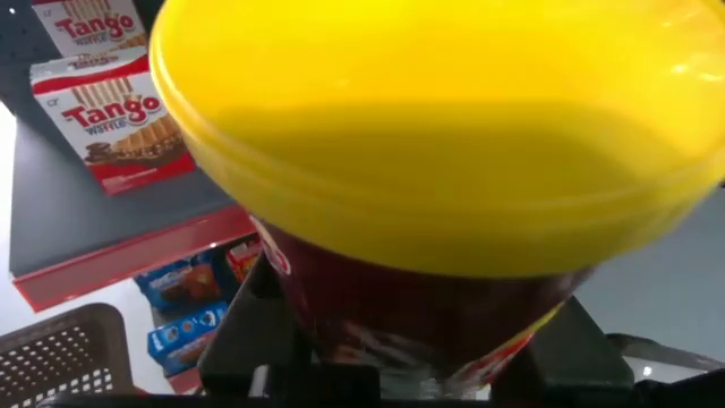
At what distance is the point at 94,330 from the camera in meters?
0.38

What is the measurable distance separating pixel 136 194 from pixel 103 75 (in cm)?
13.7

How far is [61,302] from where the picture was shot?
36.7cm

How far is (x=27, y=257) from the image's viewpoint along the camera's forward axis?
346 millimetres

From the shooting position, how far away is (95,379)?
15.47 inches

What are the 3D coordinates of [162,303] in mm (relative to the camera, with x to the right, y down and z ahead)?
(-333, 154, 606)

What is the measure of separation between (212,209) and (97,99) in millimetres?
148

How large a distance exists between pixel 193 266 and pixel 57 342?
0.744ft

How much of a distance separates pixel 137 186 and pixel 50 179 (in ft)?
0.30

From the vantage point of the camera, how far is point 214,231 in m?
0.42

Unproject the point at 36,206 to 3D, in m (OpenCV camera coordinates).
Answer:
(-0.341, -0.003, 0.379)

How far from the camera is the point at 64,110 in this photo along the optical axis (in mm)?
321

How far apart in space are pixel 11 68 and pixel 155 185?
9.49 inches

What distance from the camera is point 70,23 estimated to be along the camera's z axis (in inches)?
16.19

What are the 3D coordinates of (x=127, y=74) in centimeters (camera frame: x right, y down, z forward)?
(-21.0, -12.0, 32.5)

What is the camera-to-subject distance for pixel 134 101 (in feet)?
1.13

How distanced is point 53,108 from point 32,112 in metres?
0.21

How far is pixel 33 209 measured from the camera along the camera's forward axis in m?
0.38
